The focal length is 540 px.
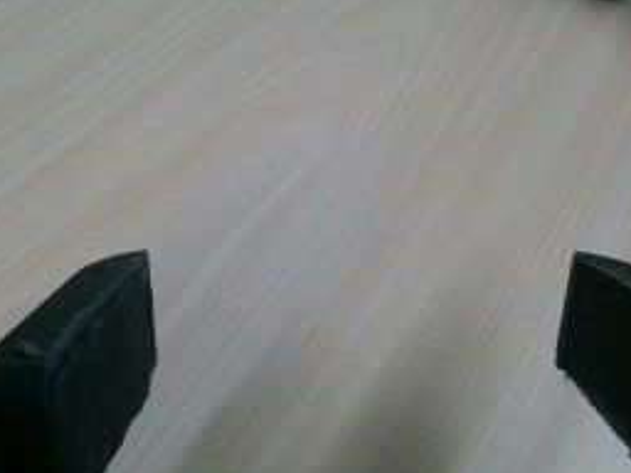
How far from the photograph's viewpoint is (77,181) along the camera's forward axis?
159 mm

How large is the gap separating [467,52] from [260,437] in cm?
15.4

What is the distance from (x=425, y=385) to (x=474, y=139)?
0.085 metres

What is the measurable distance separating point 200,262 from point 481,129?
0.102 m

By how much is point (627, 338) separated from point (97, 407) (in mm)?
78

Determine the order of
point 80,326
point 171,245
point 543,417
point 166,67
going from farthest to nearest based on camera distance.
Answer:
point 166,67 → point 171,245 → point 543,417 → point 80,326

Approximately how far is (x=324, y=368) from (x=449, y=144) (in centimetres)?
8.6

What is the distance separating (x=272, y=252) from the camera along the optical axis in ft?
0.490

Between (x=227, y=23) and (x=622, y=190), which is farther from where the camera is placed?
(x=227, y=23)

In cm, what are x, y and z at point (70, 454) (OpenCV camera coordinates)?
(-3.0, 2.7, 6.5)

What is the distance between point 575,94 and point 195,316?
0.150 meters

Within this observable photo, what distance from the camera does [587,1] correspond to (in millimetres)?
219

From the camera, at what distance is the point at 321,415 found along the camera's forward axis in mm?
127

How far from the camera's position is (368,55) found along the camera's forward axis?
0.196 metres

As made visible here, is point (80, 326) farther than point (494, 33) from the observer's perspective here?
No

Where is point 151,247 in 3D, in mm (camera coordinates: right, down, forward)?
(-46, 3, 148)

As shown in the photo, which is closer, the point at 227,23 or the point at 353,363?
the point at 353,363

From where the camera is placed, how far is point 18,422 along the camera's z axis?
0.062 m

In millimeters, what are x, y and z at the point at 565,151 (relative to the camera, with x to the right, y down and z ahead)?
(81, -28, 175)

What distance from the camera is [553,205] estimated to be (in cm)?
16.3

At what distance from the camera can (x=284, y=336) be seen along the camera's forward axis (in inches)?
5.37

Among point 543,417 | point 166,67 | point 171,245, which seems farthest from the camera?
point 166,67

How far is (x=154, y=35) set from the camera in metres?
0.196
